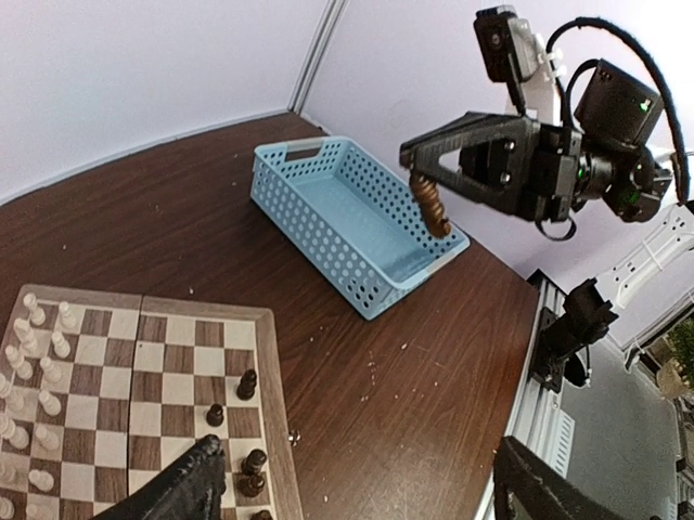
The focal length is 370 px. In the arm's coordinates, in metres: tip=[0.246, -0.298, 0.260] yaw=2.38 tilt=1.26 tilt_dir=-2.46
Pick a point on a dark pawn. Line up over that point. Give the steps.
Dark pawn: at (249, 379)
Going straight down, the gripper lands: below the picture
Offset right in the picture ≈ -0.026 m
Offset up in the picture ≈ 0.116 m
Picture right, in the arm's axes = (cos(yaw), sin(yaw)) = (cos(2.38), sin(2.38)) = (-0.724, 0.690)
Picture up, in the arm's axes = (-sin(yaw), cos(yaw)) = (-0.690, -0.724)
Move = offset right × picture right + offset up × picture up = -0.026 × (-0.724, 0.690) + 0.116 × (-0.690, -0.724) = (-0.061, -0.102) m
Goal = tip + move = (0.246, -0.298) + (-0.061, -0.102) = (0.185, -0.400) m
Length of the move = √((-0.061)² + (-0.102)²) = 0.119 m
Lined up before moving (within 0.02 m)? 0.119 ≥ 0.02, so no
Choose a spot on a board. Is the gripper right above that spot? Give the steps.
Board: at (150, 362)
Going straight down, the gripper lands: below the picture
Offset right in the picture ≈ -0.122 m
Offset up in the picture ≈ 0.122 m
Picture right, in the arm's axes = (cos(yaw), sin(yaw)) = (cos(2.38), sin(2.38)) = (-0.724, 0.690)
Picture up, in the arm's axes = (-sin(yaw), cos(yaw)) = (-0.690, -0.724)
Move = offset right × picture right + offset up × picture up = -0.122 × (-0.724, 0.690) + 0.122 × (-0.690, -0.724) = (0.004, -0.173) m
Goal = tip + move = (0.246, -0.298) + (0.004, -0.173) = (0.250, -0.471) m
Length of the move = √(0.004² + (-0.173)²) = 0.173 m
Lined up (within 0.02 m)? 0.173 ≥ 0.02, so no
